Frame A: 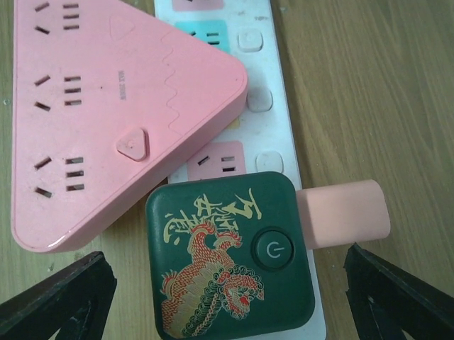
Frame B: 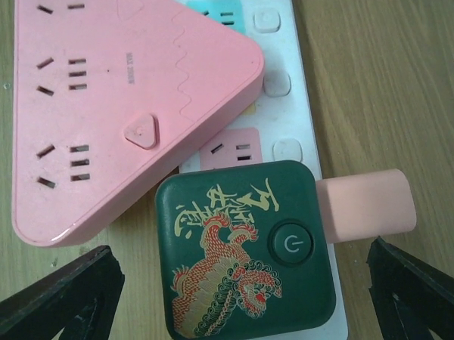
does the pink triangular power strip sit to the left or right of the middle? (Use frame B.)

left

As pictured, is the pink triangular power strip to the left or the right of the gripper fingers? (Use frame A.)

left

